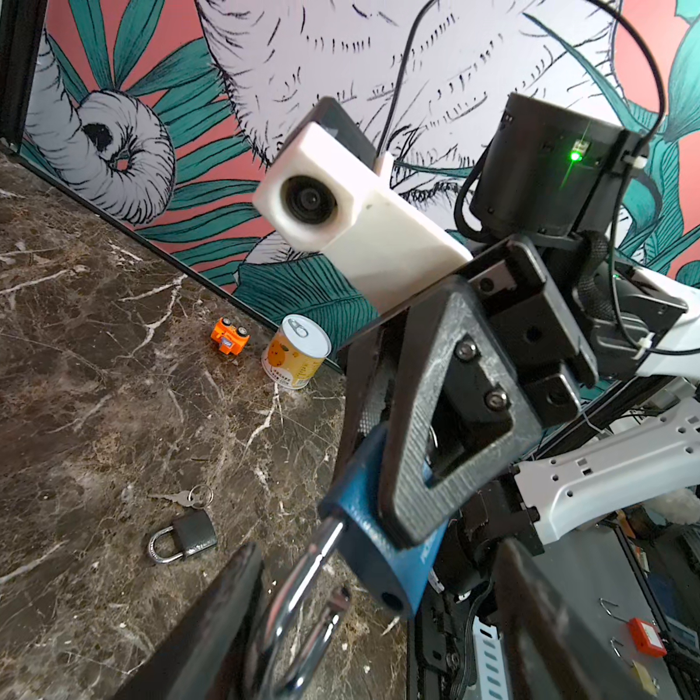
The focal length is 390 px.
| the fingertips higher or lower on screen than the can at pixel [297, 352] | lower |
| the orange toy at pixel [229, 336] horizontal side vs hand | left |
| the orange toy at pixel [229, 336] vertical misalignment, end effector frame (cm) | 13.4 down |
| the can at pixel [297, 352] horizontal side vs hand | left |
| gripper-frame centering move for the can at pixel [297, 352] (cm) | 9.4 left; 15.3 down |
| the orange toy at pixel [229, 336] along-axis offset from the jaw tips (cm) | 38.8 |
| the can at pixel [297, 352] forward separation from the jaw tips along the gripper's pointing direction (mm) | 383 |
